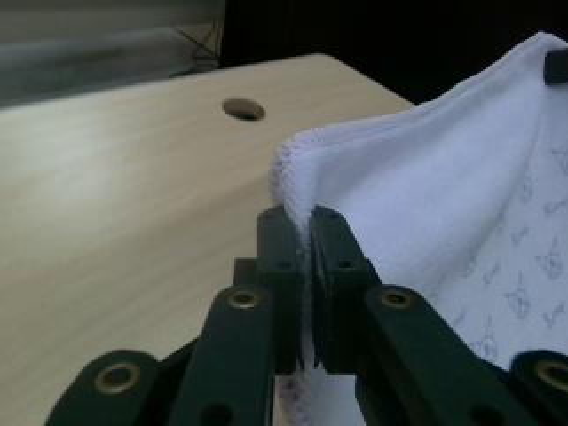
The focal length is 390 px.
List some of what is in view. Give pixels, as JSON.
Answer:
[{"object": "towel", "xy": [418, 194]}]

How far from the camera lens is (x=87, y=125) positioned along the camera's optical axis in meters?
0.339

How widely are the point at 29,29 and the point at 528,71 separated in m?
1.441

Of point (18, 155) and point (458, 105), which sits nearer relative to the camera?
point (458, 105)

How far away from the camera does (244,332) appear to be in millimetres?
62

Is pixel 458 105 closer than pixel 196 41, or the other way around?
pixel 458 105

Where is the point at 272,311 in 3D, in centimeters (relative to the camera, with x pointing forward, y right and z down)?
(6.8, -0.2, 1.7)

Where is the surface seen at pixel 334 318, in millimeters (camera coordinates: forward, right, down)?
(78, 10, 21)

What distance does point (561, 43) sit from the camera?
0.286 m

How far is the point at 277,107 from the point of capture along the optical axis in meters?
0.451

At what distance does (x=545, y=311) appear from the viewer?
0.250 metres

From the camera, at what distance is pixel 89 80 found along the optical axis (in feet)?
5.095

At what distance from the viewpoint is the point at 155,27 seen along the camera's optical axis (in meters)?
1.562

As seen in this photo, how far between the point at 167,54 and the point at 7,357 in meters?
1.971

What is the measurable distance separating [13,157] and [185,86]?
0.202 metres

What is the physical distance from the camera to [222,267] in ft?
0.874

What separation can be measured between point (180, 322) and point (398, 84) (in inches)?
36.81

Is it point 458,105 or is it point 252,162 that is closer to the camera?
point 458,105
